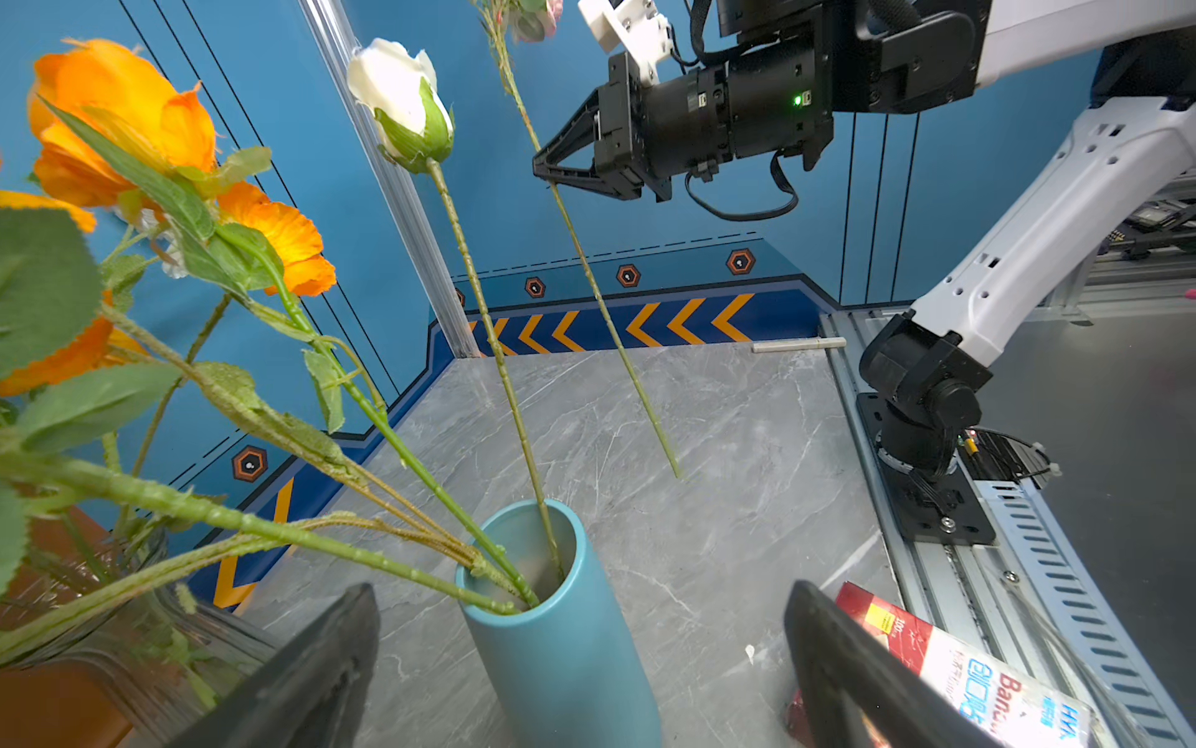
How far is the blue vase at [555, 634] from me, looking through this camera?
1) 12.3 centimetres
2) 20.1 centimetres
2
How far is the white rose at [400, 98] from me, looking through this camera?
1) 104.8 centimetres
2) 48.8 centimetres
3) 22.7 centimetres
3
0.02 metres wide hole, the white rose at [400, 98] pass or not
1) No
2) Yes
1
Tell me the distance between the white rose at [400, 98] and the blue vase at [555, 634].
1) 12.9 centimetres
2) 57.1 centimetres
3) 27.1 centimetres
3
